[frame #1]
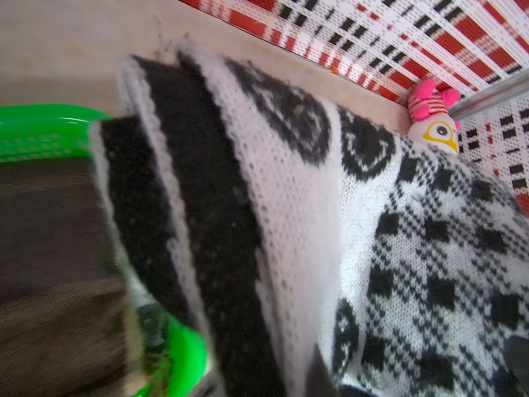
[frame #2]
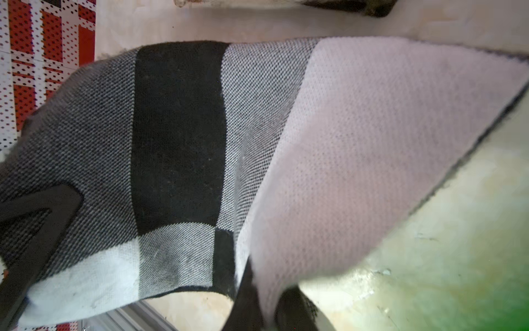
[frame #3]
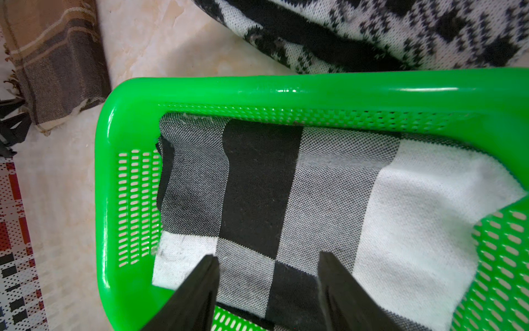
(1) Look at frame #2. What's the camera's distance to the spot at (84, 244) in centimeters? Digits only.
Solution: 13.0
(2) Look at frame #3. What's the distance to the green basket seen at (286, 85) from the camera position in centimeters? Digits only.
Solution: 12.3
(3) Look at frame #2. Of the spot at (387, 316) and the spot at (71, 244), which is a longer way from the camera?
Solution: spot at (387, 316)
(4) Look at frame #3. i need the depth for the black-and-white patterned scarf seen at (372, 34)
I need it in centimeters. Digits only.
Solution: 15.6
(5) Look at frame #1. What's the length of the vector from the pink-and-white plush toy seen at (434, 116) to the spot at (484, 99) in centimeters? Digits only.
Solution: 19.5
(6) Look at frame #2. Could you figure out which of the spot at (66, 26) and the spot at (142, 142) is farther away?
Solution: spot at (66, 26)
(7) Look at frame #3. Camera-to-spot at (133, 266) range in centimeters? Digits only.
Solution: 22.7
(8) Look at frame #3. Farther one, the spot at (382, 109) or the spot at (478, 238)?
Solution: spot at (478, 238)
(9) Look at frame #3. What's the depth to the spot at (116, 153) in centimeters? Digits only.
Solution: 20.4
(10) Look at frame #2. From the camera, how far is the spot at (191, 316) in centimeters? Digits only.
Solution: 28.1
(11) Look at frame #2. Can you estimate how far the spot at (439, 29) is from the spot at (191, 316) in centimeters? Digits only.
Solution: 41.8
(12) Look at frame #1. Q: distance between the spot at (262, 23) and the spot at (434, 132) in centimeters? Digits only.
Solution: 39.8
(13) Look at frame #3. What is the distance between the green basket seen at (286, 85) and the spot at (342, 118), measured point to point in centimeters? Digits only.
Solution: 4.8
